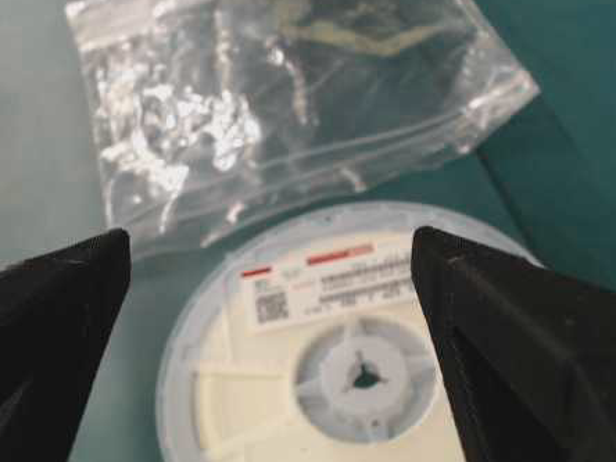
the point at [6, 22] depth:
56.9 centimeters
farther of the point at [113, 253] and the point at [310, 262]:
the point at [310, 262]
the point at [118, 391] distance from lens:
40.0 centimeters
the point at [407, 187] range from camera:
44.0 centimeters
